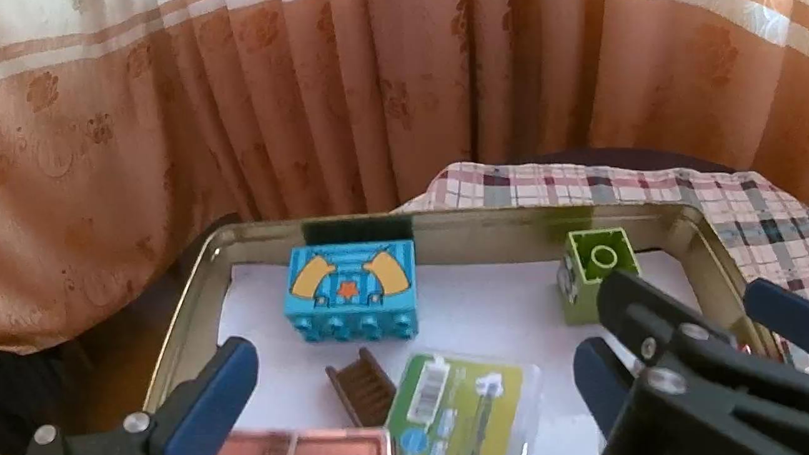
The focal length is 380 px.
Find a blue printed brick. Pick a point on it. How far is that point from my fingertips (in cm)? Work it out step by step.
Where the fingertips would meet: pixel (414, 331), depth ~ 13.1 cm
Blue printed brick: pixel (343, 290), depth ~ 17.4 cm
Ahead = object depth - fingertip depth = 17.4 - 13.1 = 4.3 cm
Right of the fingertips ~ -3.3 cm
Down from the fingertips ~ -0.8 cm
Total distance = sqrt(ahead**2 + right**2 + down**2) = sqrt(4.3**2 + (-3.3)**2 + (-0.8)**2) = 5.5 cm
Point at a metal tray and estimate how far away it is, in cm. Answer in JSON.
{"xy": [506, 234], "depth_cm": 20.2}
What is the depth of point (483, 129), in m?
0.510
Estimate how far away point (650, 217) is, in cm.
19.2
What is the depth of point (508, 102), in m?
0.474
